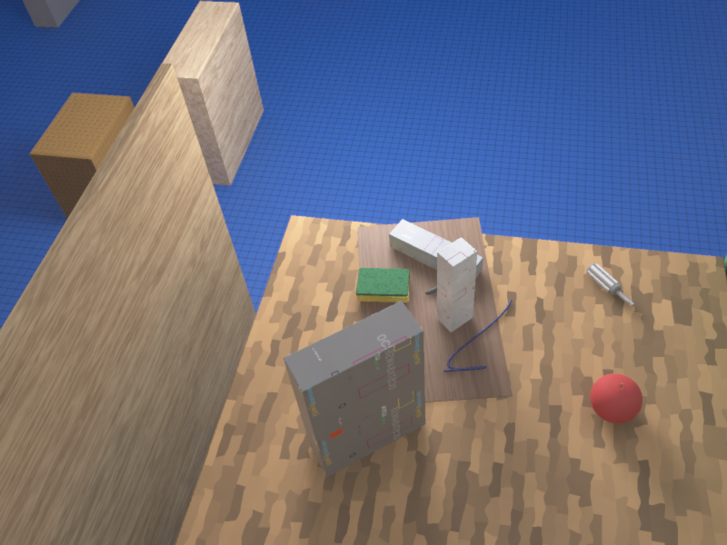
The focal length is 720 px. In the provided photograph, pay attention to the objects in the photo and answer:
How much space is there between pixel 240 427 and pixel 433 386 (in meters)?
0.333

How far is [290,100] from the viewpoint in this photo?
2.898 m

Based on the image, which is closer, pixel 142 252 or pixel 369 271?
pixel 142 252

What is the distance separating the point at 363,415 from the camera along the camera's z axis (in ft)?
3.465

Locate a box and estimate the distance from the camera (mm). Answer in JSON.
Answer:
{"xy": [455, 283], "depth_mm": 1189}

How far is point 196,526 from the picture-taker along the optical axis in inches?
43.76

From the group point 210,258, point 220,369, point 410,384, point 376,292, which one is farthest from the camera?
point 220,369

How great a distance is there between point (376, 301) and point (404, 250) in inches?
5.01

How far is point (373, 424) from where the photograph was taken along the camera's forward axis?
109.4cm

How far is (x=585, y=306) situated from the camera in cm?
131.0

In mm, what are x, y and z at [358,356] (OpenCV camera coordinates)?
(-7, 111, 955)

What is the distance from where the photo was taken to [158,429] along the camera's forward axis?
1372mm

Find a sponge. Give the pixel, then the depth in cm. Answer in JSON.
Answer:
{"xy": [383, 284], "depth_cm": 134.2}

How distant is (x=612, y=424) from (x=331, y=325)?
1.675ft

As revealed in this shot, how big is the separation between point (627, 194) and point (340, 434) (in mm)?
1733

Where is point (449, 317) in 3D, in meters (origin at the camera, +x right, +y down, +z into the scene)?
(0.151, 0.079, 1.265)

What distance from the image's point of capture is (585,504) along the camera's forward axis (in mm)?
1086

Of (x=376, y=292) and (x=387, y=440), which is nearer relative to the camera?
(x=387, y=440)

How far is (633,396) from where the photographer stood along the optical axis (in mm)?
1118
